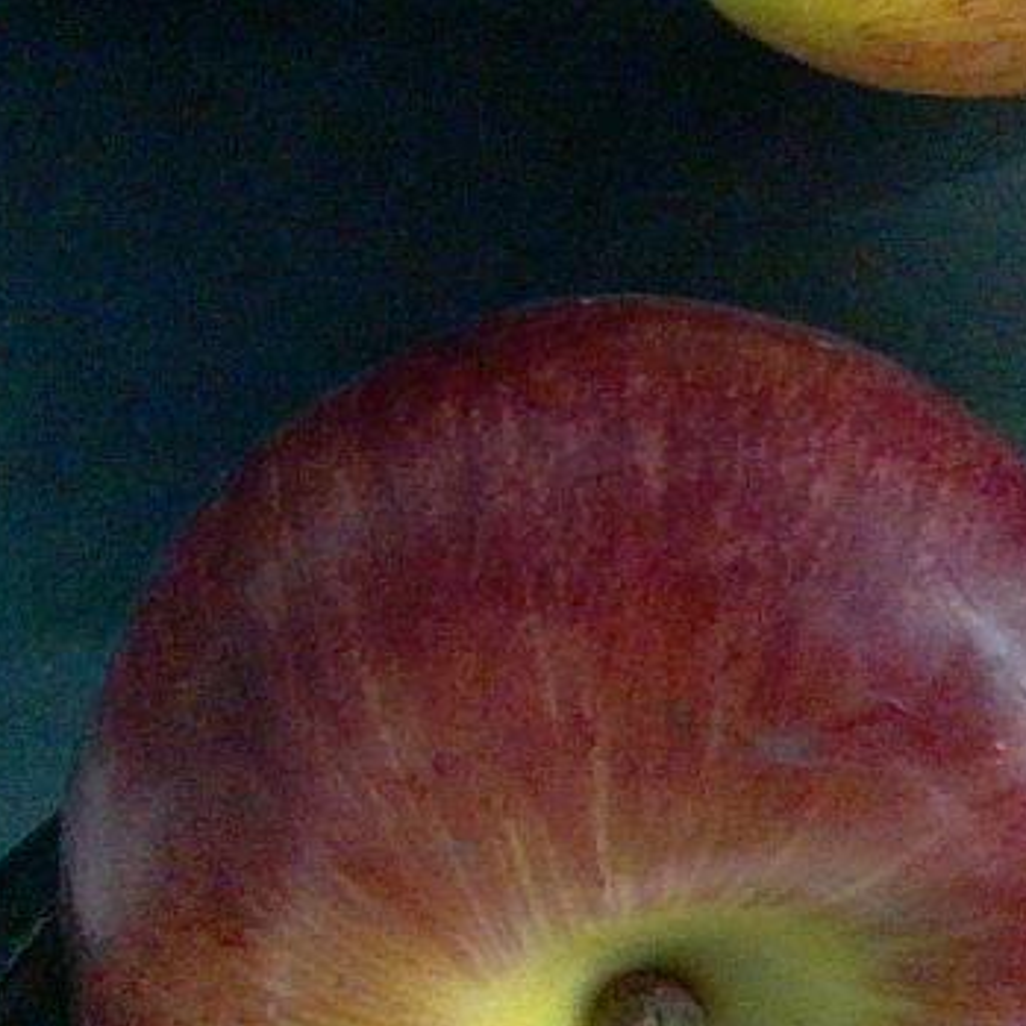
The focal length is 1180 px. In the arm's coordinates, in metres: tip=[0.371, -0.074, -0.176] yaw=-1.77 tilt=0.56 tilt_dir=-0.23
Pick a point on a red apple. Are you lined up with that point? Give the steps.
Red apple: at (659, 780)
Where the gripper would land: (618, 788)
Gap right in the image ≈ -0.002 m
Gap up in the image ≈ 0.007 m
Image right, in the arm's axes = (cos(yaw), sin(yaw)) = (cos(-1.77), sin(-1.77)) = (-0.198, -0.980)
Image up, in the arm's axes = (-sin(yaw), cos(yaw)) = (0.980, -0.198)
Move = gap right * image right + gap up * image up = -0.002 * (-0.198, -0.980) + 0.007 * (0.980, -0.198) = (0.007, 0.001) m
Target = tip + move = (0.371, -0.074) + (0.007, 0.001) = (0.378, -0.073) m
Distance to move = sqrt(0.007^2 + 0.001^2) = 0.007 m
Lined up (within 0.02 m)? 0.007 < 0.02, so yes
